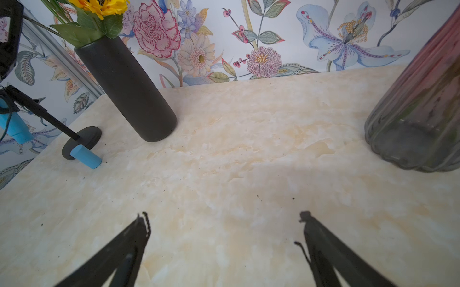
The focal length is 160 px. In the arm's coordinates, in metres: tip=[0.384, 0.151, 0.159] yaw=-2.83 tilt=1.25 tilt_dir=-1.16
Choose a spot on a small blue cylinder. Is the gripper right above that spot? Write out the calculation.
Small blue cylinder: pixel (80, 152)
Going straight down, the gripper lands at: (257, 267)
Error right in the picture ≈ -0.372 m
Error up in the picture ≈ 0.201 m
Picture right, in the arm's axes = (cos(yaw), sin(yaw)) = (cos(-2.83), sin(-2.83)) = (-0.952, -0.307)
Picture up, in the arm's axes = (-sin(yaw), cos(yaw)) = (0.307, -0.952)
Move = error right × picture right + error up × picture up = -0.372 × (-0.952, -0.307) + 0.201 × (0.307, -0.952) = (0.416, -0.077) m
Goal = tip + move = (0.384, 0.151) + (0.416, -0.077) = (0.800, 0.074) m
Distance to move = √(0.416² + (-0.077)²) = 0.423 m
Lined up (within 0.02 m)? 0.423 ≥ 0.02, so no
